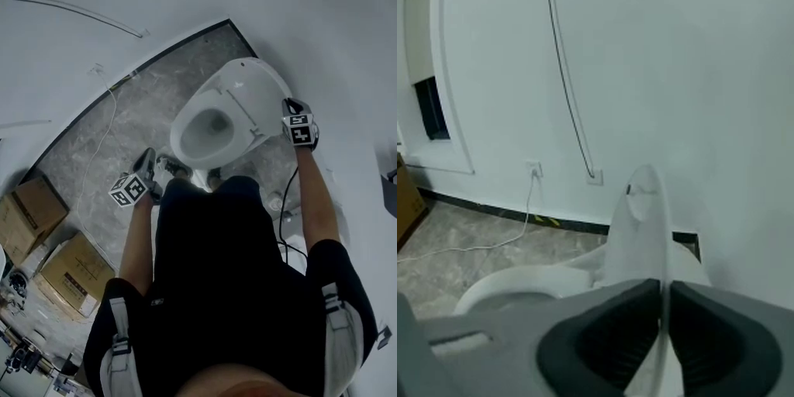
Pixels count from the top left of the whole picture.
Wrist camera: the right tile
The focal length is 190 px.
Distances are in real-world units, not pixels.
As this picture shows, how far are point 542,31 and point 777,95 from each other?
0.879m

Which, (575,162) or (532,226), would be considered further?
(532,226)

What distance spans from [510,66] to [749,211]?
112.0 centimetres

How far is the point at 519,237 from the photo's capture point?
50.22 inches

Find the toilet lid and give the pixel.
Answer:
(643, 224)

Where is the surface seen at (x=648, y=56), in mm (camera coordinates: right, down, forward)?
(158, -521, 586)

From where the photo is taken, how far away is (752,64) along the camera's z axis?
0.415 m

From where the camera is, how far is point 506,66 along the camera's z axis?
79.5 cm

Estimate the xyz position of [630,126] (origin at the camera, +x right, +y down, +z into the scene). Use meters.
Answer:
(0.135, -0.303, 0.774)

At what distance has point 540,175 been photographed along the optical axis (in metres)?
1.098

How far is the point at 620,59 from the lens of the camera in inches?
24.69

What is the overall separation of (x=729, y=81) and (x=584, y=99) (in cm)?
59.0

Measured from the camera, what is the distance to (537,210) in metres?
1.282

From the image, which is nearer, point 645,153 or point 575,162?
point 645,153

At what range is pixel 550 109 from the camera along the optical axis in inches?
33.54

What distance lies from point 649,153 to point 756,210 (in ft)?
1.697

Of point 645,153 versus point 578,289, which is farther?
point 645,153

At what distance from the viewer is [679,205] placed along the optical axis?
934 mm
